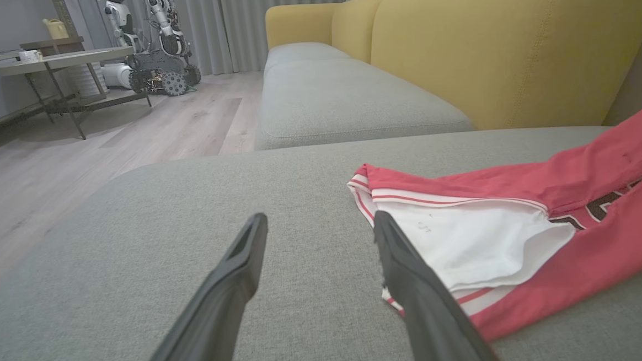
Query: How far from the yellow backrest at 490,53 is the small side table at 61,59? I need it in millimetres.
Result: 2077
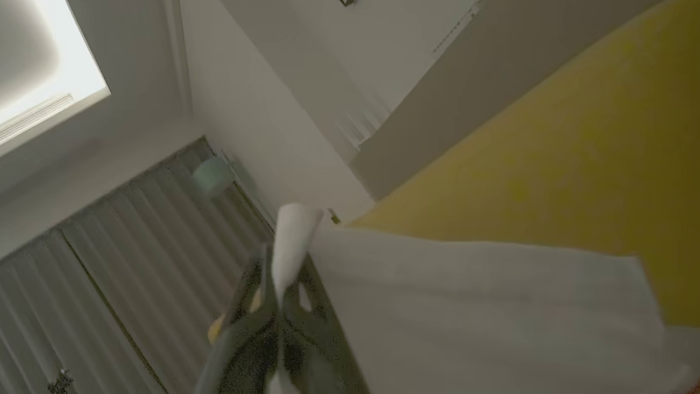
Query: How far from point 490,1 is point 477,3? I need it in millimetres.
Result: 383
